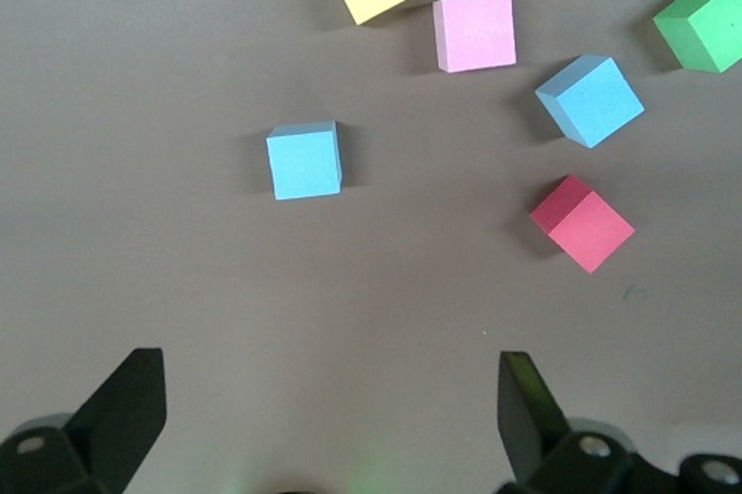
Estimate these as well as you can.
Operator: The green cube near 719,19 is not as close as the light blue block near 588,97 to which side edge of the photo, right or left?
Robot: left
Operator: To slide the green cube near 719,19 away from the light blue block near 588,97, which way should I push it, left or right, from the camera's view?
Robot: right
